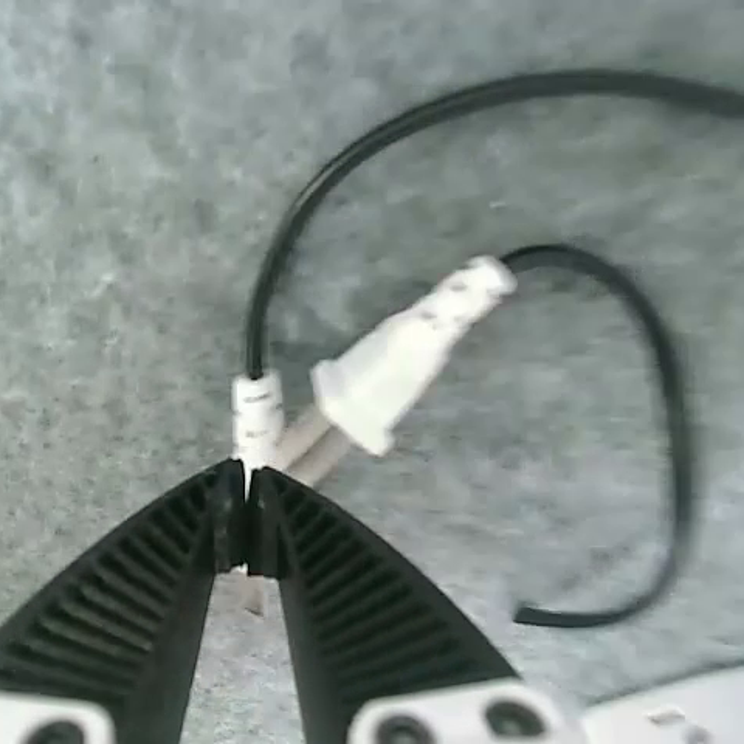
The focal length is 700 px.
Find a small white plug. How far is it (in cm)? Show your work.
Position in the image: (366, 388)
Edges: (337, 426), (459, 270)
Size in pixels = sqrt((459 - 337)^2 + (426 - 270)^2) = 198 px
Physical size: about 3.8 cm
Depth = focal length * physical size / size in pixels = 700 * 3.8 / 198 = 13.4 cm
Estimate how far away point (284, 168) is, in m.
0.124
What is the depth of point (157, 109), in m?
0.121
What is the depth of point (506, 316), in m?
0.133
